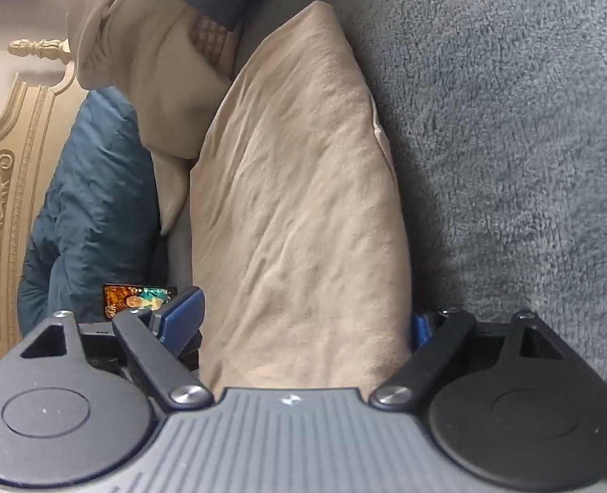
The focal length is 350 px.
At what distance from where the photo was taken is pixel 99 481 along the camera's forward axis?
3.5cm

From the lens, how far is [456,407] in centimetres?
5.4

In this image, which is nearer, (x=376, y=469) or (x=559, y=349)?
(x=376, y=469)

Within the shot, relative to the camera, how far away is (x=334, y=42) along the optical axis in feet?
0.543

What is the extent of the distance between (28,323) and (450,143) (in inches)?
42.74

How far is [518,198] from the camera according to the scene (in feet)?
0.346

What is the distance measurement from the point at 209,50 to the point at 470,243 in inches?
13.03

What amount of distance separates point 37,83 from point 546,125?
1646 millimetres

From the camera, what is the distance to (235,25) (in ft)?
0.916

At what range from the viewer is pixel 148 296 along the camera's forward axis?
62.2 cm

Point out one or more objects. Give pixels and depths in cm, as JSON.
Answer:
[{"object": "blue cushion", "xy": [93, 205], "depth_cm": 62.6}, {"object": "phone", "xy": [136, 299], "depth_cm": 61.3}]

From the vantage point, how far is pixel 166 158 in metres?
0.443

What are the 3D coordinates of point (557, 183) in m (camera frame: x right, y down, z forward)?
(0.083, -0.019, 0.092)

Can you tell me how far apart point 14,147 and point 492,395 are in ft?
4.897

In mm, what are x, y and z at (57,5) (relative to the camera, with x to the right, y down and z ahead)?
(-1217, -1167, 1091)

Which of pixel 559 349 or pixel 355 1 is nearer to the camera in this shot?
pixel 559 349

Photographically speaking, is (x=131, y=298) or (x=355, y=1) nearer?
(x=355, y=1)

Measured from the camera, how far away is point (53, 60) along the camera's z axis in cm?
108.0
